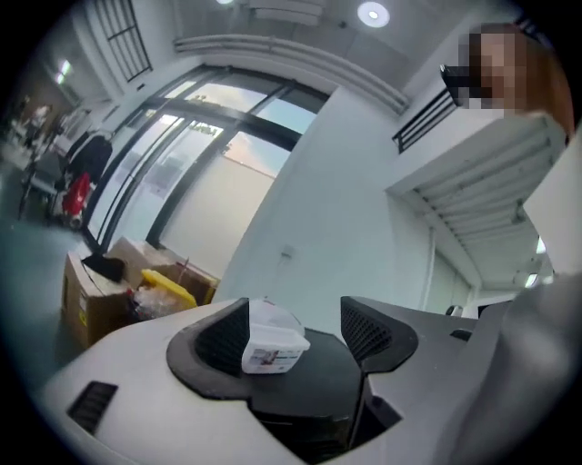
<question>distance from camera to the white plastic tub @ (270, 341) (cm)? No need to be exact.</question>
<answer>24 centimetres</answer>
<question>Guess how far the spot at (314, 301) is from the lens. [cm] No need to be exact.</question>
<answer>108 centimetres</answer>
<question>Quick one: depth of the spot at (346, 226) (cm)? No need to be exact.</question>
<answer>127 centimetres</answer>
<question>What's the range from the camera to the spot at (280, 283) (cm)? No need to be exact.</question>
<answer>105 centimetres</answer>
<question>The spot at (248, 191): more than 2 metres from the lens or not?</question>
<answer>no</answer>
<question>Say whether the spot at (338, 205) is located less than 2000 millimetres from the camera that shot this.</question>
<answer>yes</answer>
